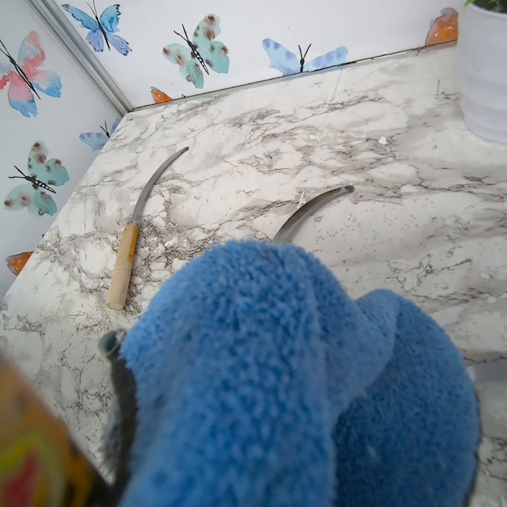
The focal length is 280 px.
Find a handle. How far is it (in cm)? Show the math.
Pixel: (118, 286)
Endpoints: (113, 309), (134, 224)
Apparent size = √((134 − 113)² + (309 − 224)²) = 88 px
True size ≈ 12.6 cm
Distance from the camera = focal length × true size ÷ apparent size = 280 × 12.6 ÷ 88 = 40.1 cm
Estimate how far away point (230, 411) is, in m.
0.05
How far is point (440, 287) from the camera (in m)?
0.23
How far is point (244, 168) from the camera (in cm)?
40.9
